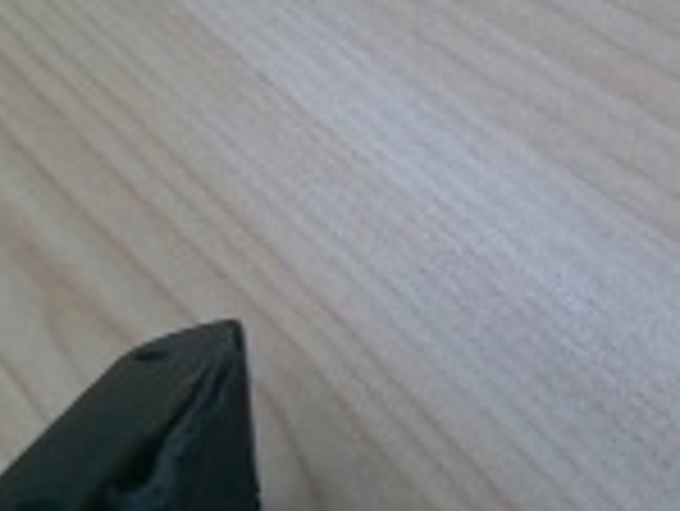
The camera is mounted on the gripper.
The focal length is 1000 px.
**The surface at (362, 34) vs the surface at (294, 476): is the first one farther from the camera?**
Yes

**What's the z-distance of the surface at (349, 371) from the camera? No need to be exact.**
The distance from the camera to the surface at (349, 371) is 11 cm.

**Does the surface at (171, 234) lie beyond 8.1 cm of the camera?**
Yes

